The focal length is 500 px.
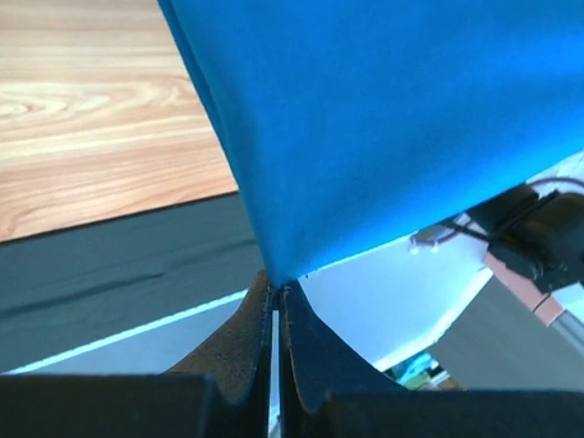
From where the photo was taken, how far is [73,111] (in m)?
0.229

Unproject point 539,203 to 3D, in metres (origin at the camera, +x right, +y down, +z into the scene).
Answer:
(0.231, -0.014, 0.468)

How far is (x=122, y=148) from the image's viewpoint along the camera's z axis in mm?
261

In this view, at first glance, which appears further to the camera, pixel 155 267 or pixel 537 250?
pixel 537 250

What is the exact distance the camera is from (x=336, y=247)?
0.442 feet

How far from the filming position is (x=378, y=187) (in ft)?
0.480

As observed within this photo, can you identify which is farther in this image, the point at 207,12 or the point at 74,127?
the point at 74,127

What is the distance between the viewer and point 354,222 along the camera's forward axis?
13.9 cm

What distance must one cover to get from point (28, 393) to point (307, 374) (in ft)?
0.162

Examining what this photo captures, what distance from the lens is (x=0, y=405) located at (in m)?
0.031

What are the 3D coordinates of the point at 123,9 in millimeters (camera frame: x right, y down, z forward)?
(-72, -90, 208)

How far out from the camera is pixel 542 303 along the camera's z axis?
714 mm

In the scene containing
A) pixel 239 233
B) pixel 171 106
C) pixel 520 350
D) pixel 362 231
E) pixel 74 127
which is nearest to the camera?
pixel 362 231

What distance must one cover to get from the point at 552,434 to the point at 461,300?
3.188ft

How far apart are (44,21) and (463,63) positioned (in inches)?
6.37

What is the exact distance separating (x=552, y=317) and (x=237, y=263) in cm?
52.3

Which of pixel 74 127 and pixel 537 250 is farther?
pixel 537 250

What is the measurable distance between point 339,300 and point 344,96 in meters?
0.447

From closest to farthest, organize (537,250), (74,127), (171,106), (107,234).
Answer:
(74,127), (171,106), (107,234), (537,250)

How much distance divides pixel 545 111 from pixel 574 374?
2401mm

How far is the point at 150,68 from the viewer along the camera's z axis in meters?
0.236

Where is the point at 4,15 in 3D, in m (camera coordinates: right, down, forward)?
(-0.110, -0.078, 0.185)

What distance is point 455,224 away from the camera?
0.548 m
